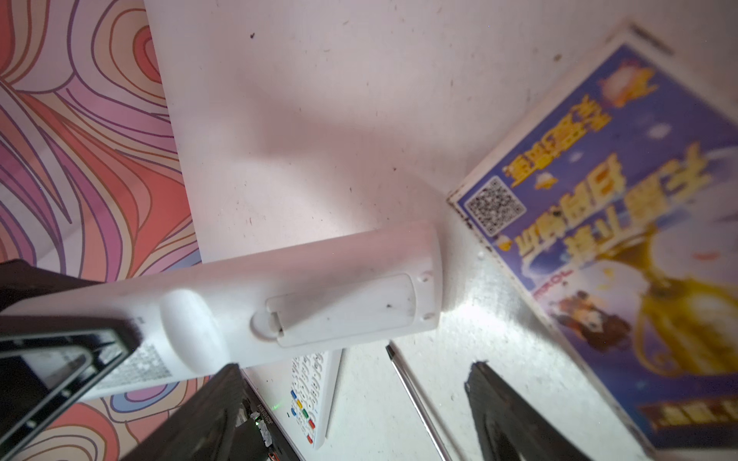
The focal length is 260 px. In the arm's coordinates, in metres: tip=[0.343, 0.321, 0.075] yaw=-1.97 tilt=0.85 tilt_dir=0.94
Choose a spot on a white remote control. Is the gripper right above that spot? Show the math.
White remote control: pixel (316, 367)
Going straight down, the gripper lands at: (398, 341)
Error right in the picture ≈ -0.082 m
Error up in the picture ≈ -0.076 m
Picture right, in the arm's axes = (cos(yaw), sin(yaw)) = (cos(-1.97), sin(-1.97)) = (-0.389, -0.921)
Picture up, in the arm's axes = (-sin(yaw), cos(yaw)) = (0.921, -0.389)
Move = error right × picture right + error up × picture up = -0.082 × (-0.389, -0.921) + (-0.076) × (0.921, -0.389) = (-0.038, 0.105) m
Target = tip + move = (0.343, 0.321) + (-0.038, 0.105) = (0.305, 0.426) m
Distance to move = √((-0.038)² + 0.105²) = 0.112 m
Lined up (within 0.02 m)? 0.112 ≥ 0.02, so no
